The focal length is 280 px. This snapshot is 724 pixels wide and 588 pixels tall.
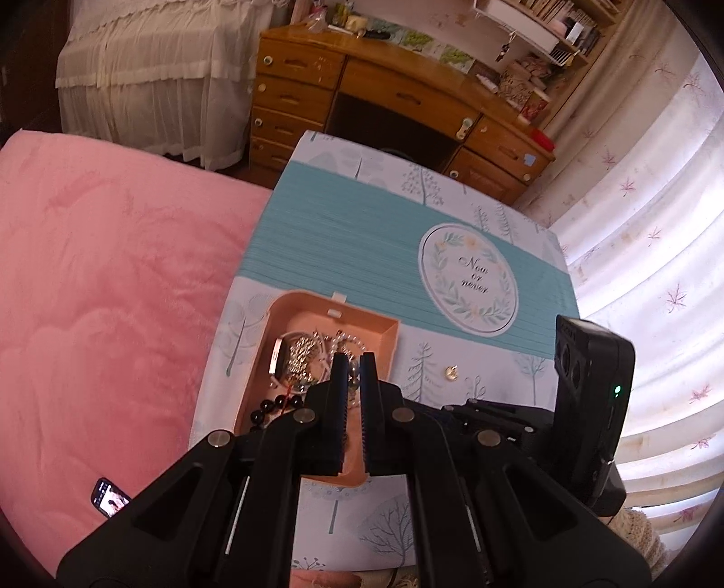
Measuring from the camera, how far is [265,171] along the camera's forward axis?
1.248 meters

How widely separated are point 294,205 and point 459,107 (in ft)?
2.598

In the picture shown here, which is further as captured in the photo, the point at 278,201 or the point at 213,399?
the point at 278,201

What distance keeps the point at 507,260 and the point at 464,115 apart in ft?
2.153

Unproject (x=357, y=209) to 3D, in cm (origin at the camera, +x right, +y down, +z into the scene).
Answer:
(0.3, -11.7, 42.3)

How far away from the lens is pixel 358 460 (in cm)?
23.6

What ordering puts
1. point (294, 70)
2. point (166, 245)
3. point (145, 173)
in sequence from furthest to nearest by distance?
point (294, 70) > point (145, 173) > point (166, 245)

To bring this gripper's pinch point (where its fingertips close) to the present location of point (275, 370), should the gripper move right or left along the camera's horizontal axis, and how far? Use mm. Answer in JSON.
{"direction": "left", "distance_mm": 78}

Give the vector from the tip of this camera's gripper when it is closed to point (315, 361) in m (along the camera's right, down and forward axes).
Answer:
(-0.042, 0.048, 0.158)

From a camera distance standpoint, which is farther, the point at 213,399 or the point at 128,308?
the point at 128,308

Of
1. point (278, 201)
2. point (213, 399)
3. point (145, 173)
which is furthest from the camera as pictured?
point (145, 173)

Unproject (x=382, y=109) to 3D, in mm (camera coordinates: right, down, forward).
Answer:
(102, -648, 883)

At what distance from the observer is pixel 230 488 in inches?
2.03

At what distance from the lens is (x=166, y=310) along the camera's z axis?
38.5 centimetres

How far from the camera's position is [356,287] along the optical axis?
0.357m

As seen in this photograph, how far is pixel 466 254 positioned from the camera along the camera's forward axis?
44.8 centimetres

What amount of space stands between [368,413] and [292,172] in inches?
16.67

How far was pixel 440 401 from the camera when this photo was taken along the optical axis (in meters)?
0.314

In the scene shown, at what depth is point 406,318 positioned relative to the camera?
0.356 m

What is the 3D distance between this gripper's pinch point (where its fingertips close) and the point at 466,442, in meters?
0.073

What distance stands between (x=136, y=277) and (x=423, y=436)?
1.730ft

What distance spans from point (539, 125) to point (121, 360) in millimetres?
1599

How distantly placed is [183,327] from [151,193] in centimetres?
33.1

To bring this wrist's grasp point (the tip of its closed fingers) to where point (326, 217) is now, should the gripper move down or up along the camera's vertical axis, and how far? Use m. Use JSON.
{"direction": "up", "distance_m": 0.132}

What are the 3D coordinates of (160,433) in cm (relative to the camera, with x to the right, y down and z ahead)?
(-29.3, 22.6, 29.8)

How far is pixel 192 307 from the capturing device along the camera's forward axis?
40.3 cm

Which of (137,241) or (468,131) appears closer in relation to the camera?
(137,241)
